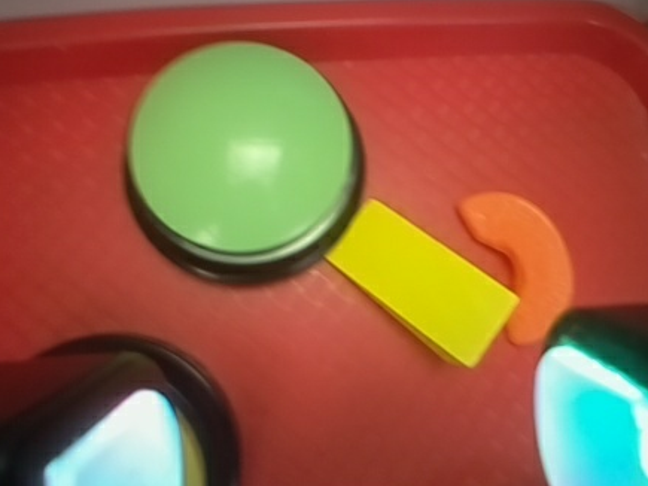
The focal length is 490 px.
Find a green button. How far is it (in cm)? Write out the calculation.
Pixel: (243, 134)
Edge pixels: (128, 148), (353, 148)
Size in the image = 353 − 128 = 225 px
True size ≈ 7.0 cm
Distance = focal length × true size / size in the image = 490 × 7.0 / 225 = 15.2 cm
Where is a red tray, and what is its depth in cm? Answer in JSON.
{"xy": [382, 446], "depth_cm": 17.4}
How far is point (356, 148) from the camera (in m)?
0.175
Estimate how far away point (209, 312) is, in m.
0.173
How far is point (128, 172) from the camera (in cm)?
15.2
